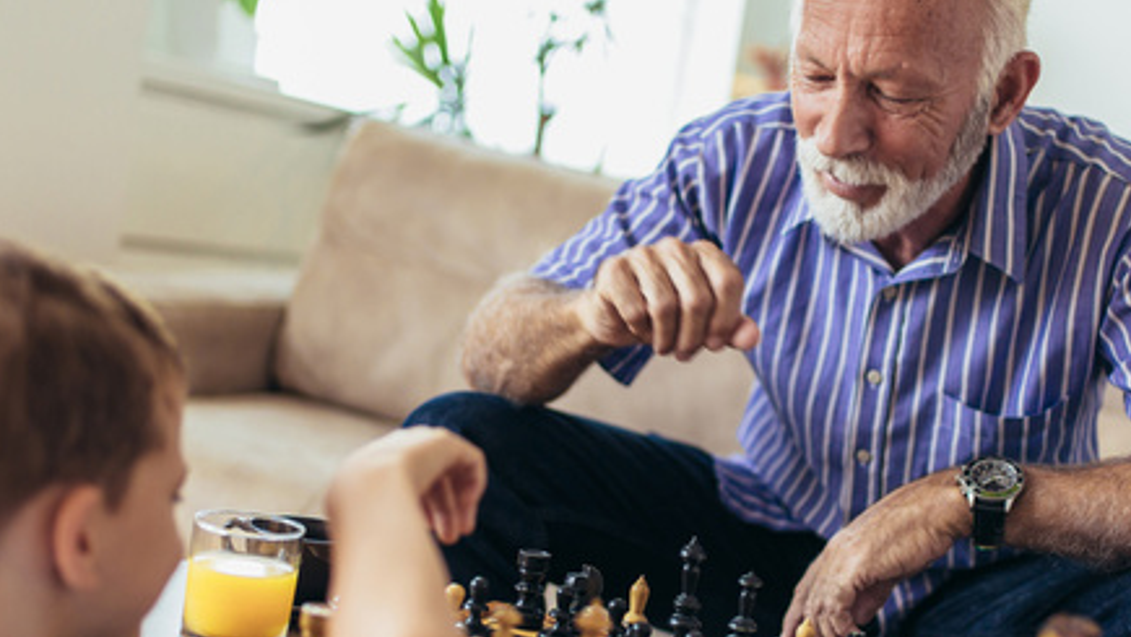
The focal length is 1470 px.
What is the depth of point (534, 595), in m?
1.325
